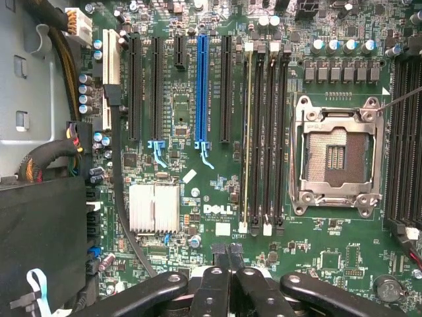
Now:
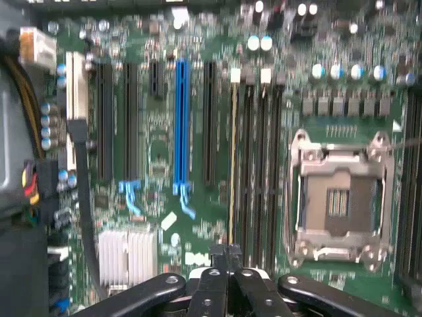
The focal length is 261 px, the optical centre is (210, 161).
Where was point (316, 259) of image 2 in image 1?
[317, 205]
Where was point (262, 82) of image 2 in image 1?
[272, 51]
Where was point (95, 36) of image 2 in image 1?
[126, 16]
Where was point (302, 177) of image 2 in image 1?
[305, 135]
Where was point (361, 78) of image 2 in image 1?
[355, 50]
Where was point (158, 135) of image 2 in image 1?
[181, 101]
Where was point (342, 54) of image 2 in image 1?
[339, 30]
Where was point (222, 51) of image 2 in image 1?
[236, 28]
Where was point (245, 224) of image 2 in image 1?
[256, 176]
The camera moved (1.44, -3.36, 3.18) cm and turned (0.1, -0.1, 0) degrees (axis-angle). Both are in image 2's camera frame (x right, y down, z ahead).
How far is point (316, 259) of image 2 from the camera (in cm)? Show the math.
Match in image 1: (317, 205)
Lens distortion: small
Corrected for the turn = (317, 205) rotated by (-0.1, 0.1, 0) degrees = (318, 206)
Parallax in y = 206 - 259 = -53 px
Pixels from centre = 206 - 161 = 45 px
Depth = (focal length · move down - pixels from centre · move ahead) / parallax = (261 · (-3.36) - 45 · 3.18) / (-53) = (-876.96 - 143.1) / (-53) = -1020.06 / (-53) = 19.2 cm
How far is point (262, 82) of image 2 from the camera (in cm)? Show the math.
Match in image 1: (272, 51)
Lens distortion: small
Corrected for the turn = (272, 51) rotated by (-0.1, 0.1, 0) degrees = (272, 51)
Parallax in y = 51 - 82 = -31 px
Pixels from centre = 51 - 161 = -110 px
Depth = (focal length · move down - pixels from centre · move ahead) / parallax = (261 · (-3.36) - (-110) · 3.18) / (-31) = (-876.96 - (-349.8)) / (-31) = -527.16 / (-31) = 17.0 cm
